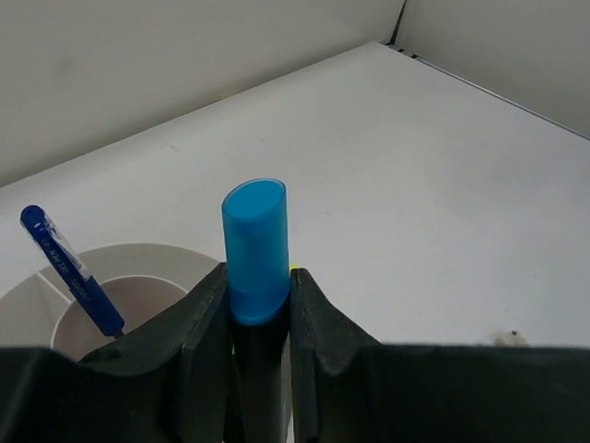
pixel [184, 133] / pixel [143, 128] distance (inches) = 1.8
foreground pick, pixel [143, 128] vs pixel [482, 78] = pixel [143, 128]
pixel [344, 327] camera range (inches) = 3.6
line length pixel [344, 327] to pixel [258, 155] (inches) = 15.8
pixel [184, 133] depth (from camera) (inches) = 18.8
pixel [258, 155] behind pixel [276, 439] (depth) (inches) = 13.2
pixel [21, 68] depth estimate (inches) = 13.0
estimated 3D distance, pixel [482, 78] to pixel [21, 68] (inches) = 31.2
